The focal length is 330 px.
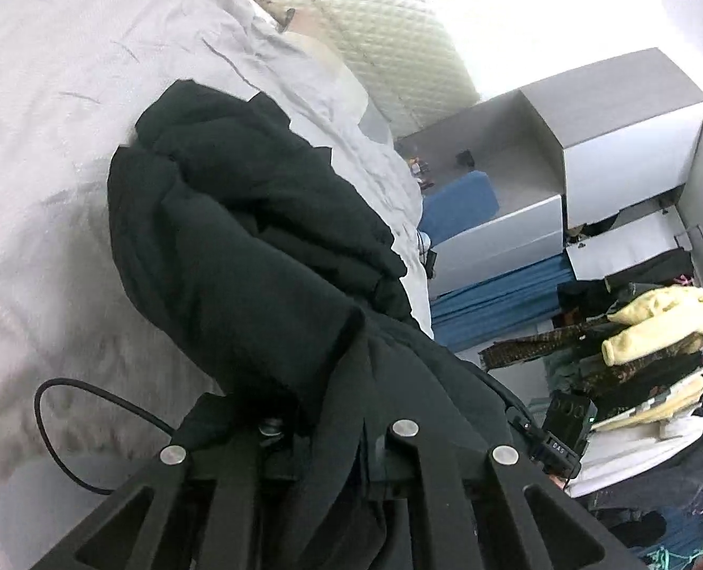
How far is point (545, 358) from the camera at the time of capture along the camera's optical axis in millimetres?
1722

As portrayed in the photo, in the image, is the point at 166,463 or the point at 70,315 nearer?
the point at 166,463

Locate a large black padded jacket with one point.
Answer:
(250,253)

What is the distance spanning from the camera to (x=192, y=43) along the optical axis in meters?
0.433

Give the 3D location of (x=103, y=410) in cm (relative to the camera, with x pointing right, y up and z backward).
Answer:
(-22.3, -11.6, -21.6)

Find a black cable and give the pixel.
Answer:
[39, 421]

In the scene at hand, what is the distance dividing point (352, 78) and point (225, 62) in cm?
61.0

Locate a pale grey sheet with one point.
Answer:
[18,137]

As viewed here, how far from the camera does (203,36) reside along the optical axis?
45.4 cm

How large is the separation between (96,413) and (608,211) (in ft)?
7.397

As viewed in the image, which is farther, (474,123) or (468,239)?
(468,239)

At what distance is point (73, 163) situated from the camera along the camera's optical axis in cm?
23.8

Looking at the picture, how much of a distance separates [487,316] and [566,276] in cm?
66.3

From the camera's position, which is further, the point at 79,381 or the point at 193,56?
the point at 193,56

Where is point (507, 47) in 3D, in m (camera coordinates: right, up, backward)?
(0.773, 1.148, -1.135)

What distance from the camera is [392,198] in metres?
1.126

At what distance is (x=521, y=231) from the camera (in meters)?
1.695

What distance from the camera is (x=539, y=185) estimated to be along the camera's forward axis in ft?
4.870

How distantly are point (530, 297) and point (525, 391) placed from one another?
2.168 feet

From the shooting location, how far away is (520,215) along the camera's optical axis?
1556mm
